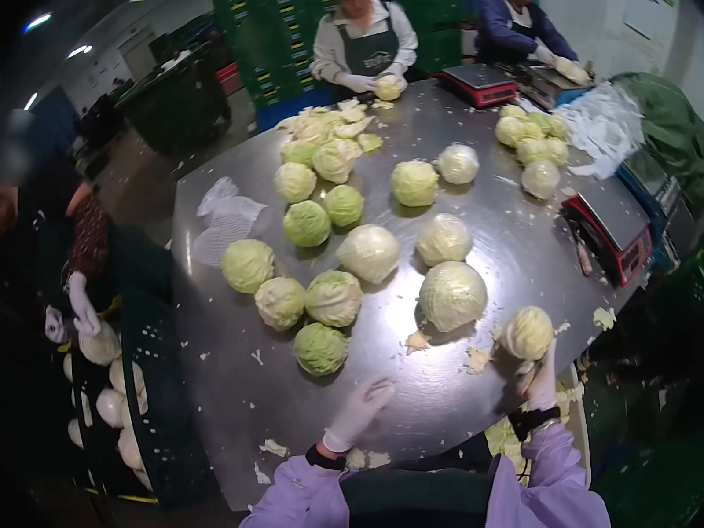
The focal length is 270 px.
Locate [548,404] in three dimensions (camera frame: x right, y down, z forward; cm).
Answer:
(34.7, 25.8, 34.1)

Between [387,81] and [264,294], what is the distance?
0.930 m

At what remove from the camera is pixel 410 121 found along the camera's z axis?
0.936 m

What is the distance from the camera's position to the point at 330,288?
0.535 metres

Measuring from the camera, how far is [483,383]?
1.645ft

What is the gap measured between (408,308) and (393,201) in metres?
0.315

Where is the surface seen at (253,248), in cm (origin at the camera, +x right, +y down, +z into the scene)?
(-24.0, -3.7, 62.8)

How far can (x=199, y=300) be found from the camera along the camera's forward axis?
0.724 metres

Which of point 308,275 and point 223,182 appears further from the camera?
point 223,182

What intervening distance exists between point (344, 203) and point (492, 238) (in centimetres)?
40.3

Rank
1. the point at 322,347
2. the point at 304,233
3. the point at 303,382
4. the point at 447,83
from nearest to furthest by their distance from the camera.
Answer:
the point at 322,347 → the point at 303,382 → the point at 304,233 → the point at 447,83

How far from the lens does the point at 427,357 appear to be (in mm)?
553

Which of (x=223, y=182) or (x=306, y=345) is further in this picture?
(x=223, y=182)

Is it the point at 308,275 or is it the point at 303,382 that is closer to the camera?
the point at 303,382

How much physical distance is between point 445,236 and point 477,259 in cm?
15.5

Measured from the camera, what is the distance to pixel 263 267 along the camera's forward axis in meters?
0.642

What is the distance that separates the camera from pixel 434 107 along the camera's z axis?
96.1 cm

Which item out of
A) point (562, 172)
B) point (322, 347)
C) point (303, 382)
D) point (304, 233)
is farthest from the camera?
point (562, 172)

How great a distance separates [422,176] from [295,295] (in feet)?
1.375

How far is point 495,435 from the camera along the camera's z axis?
0.690 metres

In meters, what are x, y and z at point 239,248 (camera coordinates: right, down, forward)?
(-0.274, -0.036, 0.614)

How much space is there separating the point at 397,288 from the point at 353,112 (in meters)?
0.748

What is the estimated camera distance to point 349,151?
0.762 metres
